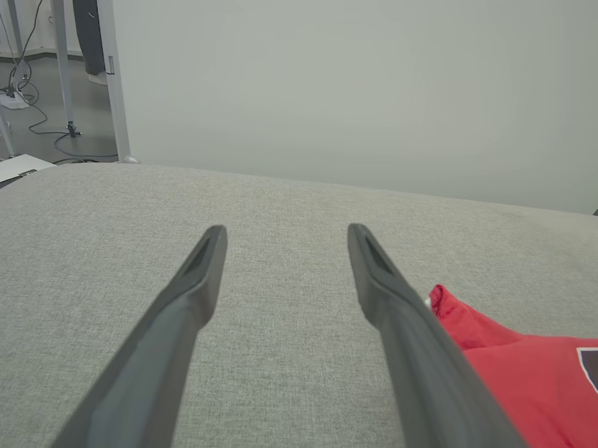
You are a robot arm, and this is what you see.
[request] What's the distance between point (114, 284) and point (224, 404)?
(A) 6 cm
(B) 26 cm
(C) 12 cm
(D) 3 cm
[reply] C
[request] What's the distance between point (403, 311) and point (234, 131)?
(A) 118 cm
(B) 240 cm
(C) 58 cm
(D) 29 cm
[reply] C
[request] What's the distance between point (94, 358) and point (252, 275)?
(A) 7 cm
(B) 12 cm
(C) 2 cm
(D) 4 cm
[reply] B
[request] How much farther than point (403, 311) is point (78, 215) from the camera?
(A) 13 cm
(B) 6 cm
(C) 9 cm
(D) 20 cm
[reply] D
